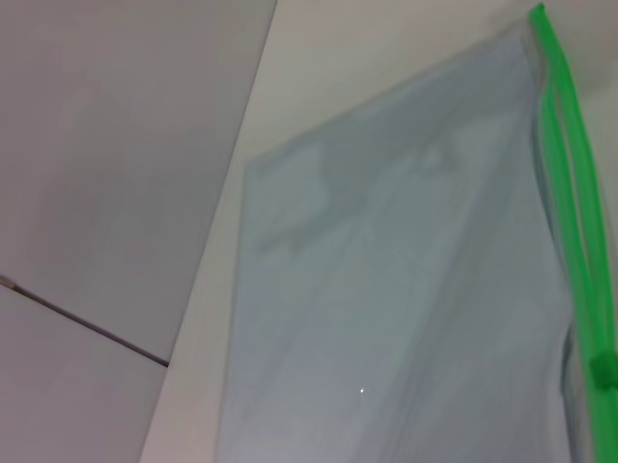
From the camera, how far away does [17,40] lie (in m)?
0.43

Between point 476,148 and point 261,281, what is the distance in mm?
183

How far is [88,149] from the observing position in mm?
456

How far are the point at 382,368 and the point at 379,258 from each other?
0.225 ft

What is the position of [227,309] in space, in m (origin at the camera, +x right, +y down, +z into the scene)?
(-0.057, 0.058, 0.449)

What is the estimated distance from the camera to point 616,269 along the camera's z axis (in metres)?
0.27

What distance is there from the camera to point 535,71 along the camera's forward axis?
32.5cm

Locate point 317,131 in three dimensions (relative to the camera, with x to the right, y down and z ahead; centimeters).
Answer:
(1.1, -8.0, 45.7)

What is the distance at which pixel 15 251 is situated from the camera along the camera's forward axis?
1.304 ft

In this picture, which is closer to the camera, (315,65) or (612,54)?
(612,54)

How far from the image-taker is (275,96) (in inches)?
20.53

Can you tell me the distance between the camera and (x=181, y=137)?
531 millimetres

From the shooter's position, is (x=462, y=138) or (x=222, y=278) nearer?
(x=462, y=138)

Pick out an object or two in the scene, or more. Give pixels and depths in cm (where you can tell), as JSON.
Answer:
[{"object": "zipper", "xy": [567, 182]}, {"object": "darker green slider", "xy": [603, 370]}, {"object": "bag", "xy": [405, 289], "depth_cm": 33.6}]

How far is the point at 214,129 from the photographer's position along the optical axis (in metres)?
0.56

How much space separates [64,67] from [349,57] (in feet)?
0.72

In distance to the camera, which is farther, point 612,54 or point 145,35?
point 145,35

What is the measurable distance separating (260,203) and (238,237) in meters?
0.03
